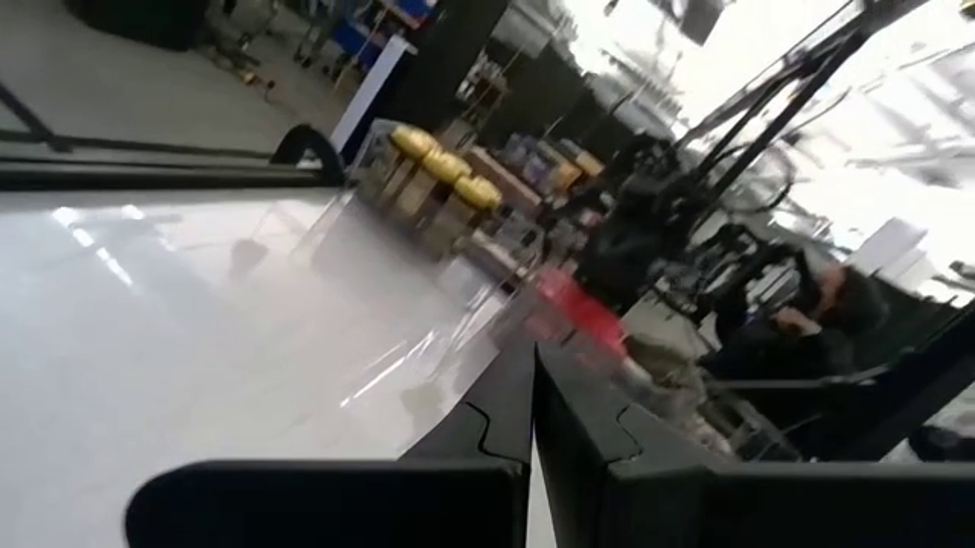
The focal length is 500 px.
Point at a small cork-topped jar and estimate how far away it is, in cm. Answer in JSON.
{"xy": [428, 189], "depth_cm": 61.8}
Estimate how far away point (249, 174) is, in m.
0.495
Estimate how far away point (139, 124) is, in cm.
214.1
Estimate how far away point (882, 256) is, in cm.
380.0
